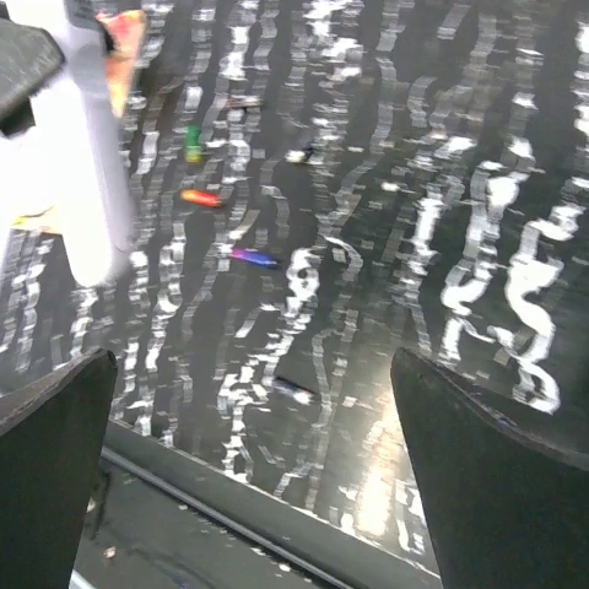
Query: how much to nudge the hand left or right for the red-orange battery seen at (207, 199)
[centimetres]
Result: 5 centimetres left
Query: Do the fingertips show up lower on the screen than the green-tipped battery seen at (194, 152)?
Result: yes
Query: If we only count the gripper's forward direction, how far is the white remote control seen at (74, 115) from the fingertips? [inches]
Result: 3 inches
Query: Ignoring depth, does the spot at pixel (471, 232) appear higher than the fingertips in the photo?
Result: yes
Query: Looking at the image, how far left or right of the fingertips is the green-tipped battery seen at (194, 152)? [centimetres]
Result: 6 centimetres left
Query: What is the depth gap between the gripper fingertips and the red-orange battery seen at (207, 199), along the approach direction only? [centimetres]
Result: 30 centimetres
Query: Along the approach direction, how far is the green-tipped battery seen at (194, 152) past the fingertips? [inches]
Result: 14 inches
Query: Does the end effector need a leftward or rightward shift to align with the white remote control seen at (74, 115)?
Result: left
